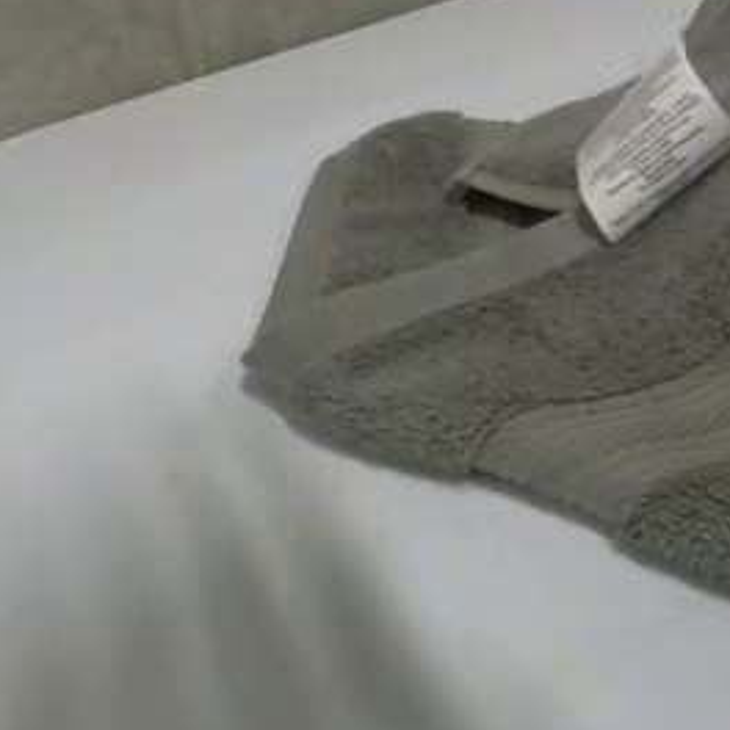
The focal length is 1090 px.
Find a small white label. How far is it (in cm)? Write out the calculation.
Location: (667, 131)
Endpoints: (583, 197), (709, 94)
Apparent size = √((709 − 583)² + (197 − 94)²) = 163 px
Real size ≈ 4.5 cm
Distance = focal length × real size / apparent size = 1090 × 4.5 / 163 = 30.1 cm
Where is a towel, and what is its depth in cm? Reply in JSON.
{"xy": [662, 382], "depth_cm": 27.0}
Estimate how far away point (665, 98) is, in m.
0.303
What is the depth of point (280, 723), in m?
0.208
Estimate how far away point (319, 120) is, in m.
0.569
